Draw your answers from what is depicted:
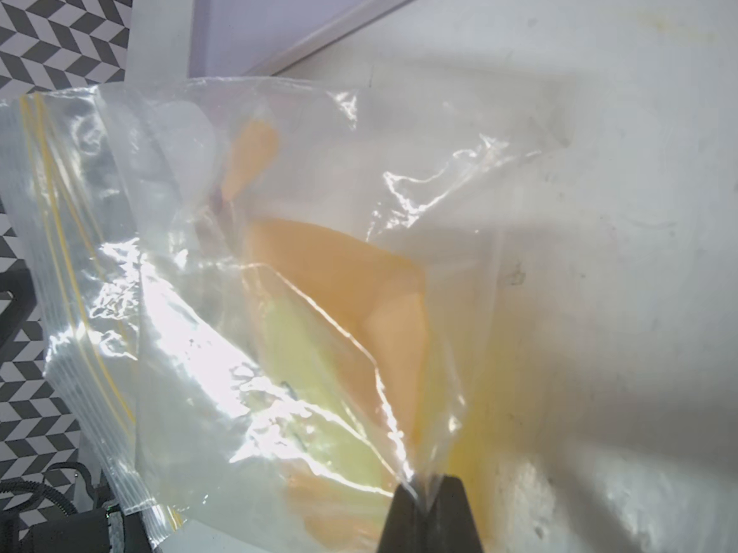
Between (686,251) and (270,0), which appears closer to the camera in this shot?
(686,251)

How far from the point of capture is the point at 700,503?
0.08m

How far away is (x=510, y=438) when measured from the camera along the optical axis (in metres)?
0.11

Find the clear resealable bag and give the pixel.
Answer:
[265, 326]

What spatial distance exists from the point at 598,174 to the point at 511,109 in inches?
1.13

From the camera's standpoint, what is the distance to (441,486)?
0.288 ft

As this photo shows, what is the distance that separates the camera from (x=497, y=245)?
110 mm

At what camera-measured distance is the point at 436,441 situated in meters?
0.12

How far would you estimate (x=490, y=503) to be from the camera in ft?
0.37

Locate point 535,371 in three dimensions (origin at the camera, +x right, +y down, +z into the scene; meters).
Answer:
(0.041, 0.021, 0.103)

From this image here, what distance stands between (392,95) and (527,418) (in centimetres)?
10.0

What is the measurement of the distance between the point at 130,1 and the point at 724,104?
2.437ft

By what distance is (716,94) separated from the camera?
0.08 meters

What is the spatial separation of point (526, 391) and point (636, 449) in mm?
26

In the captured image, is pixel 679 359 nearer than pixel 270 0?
Yes

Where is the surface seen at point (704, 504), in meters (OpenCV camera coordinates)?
(0.063, 0.040, 0.078)

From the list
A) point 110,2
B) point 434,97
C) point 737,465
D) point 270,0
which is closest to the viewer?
point 737,465

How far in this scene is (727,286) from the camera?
74 mm
